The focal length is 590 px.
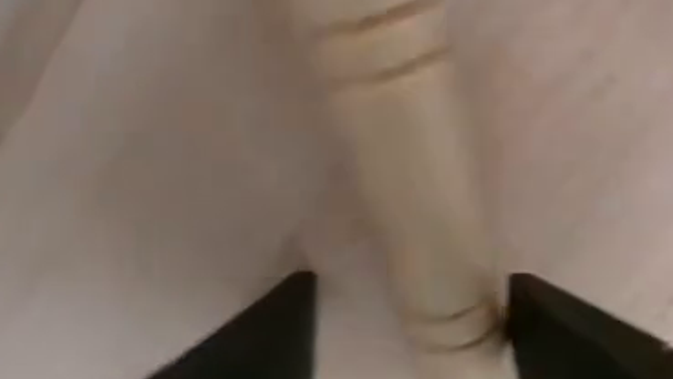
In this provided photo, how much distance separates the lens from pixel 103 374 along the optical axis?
0.109 meters

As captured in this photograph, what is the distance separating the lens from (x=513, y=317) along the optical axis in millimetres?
100

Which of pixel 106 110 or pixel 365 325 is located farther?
pixel 365 325

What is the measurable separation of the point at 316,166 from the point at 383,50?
24 mm

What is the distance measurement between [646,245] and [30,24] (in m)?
0.125

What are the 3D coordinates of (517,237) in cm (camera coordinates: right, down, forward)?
(3.7, 1.0, 11.8)

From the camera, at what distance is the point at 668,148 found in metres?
0.119

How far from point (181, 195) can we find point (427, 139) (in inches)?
1.65

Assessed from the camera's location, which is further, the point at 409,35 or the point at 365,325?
the point at 365,325

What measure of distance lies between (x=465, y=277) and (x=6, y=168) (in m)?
0.075

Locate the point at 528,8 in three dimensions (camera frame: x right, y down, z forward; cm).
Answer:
(3.3, -3.1, 10.1)

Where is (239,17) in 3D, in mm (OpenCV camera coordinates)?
(-14, -26, 89)

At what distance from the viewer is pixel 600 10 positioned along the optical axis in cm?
10.4

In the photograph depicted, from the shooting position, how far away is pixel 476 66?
0.334 ft

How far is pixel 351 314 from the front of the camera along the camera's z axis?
11.4cm

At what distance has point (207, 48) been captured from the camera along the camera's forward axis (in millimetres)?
91

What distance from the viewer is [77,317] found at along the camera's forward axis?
0.340 ft

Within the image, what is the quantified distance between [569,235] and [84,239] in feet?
0.306

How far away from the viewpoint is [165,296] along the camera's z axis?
0.348 ft

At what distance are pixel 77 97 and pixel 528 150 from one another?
0.079 meters
